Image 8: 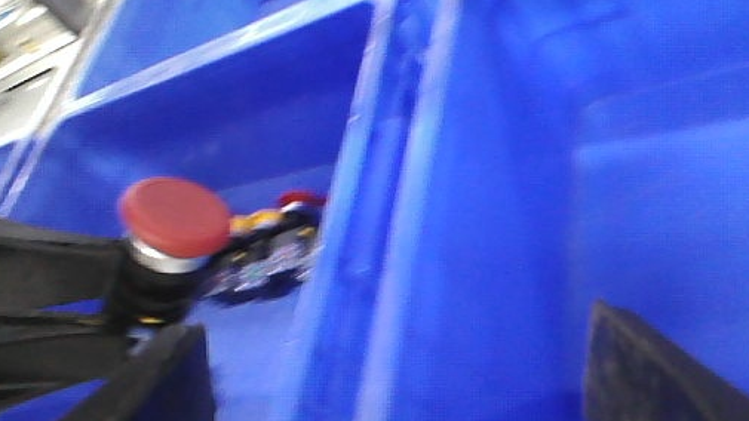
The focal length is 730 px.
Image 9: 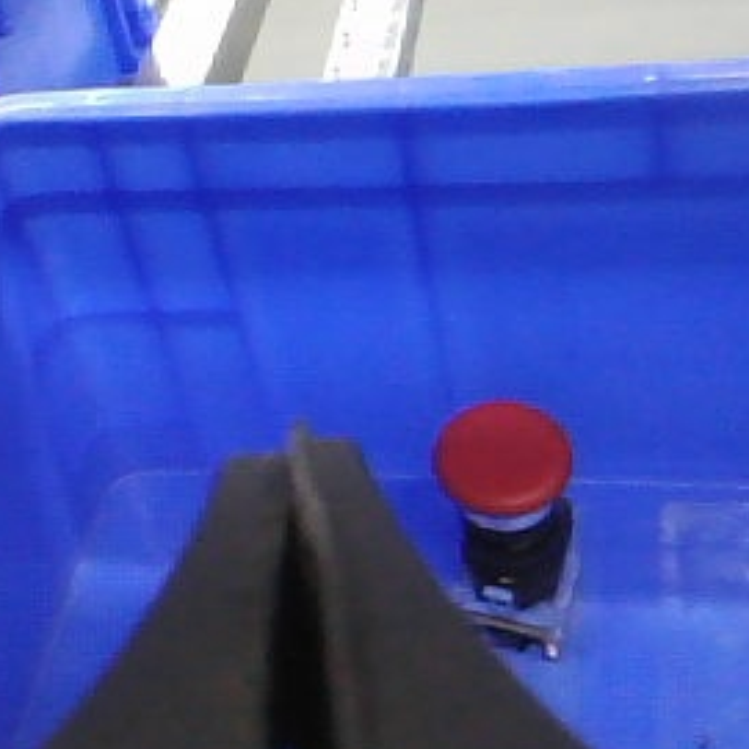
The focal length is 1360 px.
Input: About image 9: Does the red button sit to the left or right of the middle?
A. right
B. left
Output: A
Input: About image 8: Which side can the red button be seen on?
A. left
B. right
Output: A
